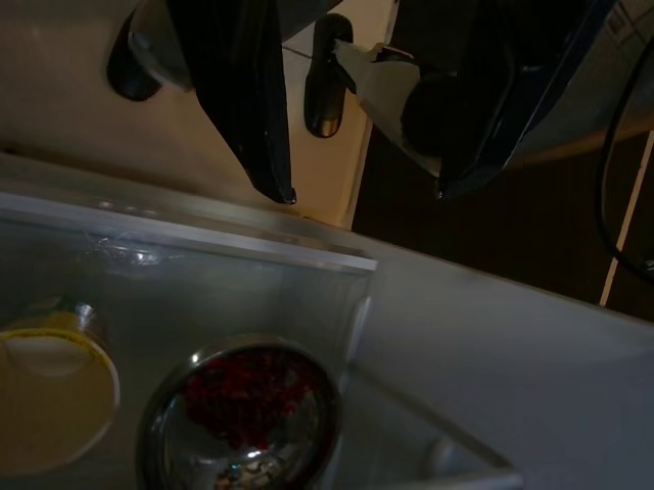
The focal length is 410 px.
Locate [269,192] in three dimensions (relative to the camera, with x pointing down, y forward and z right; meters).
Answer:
(-0.015, 0.104, -0.015)

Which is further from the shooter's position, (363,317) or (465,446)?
(363,317)

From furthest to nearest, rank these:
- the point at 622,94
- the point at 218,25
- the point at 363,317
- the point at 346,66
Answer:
the point at 346,66 > the point at 363,317 > the point at 622,94 > the point at 218,25

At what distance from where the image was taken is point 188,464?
28.8cm

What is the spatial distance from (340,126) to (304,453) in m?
0.551

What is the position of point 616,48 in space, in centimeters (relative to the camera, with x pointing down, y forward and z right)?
(-11.9, 23.3, 16.8)

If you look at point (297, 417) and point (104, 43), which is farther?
point (104, 43)

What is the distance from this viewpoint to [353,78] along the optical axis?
0.601 m

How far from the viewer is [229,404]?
0.985ft

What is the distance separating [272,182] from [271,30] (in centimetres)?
3.5

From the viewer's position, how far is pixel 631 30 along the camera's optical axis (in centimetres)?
22.7

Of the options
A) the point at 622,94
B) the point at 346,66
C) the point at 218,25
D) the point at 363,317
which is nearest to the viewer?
the point at 218,25

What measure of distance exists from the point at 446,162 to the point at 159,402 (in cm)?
22.7

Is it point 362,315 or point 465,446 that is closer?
point 465,446

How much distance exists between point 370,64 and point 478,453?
0.478 m

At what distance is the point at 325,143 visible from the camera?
0.708 m

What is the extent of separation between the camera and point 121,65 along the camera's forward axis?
0.536m

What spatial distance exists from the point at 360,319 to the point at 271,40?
1.165ft

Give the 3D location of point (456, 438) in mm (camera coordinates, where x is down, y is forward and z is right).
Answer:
(133, 287, 91)

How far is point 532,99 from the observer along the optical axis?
0.073 meters

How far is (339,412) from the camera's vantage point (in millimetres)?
313

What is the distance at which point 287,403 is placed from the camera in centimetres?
32.1

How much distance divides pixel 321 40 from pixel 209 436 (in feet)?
1.998
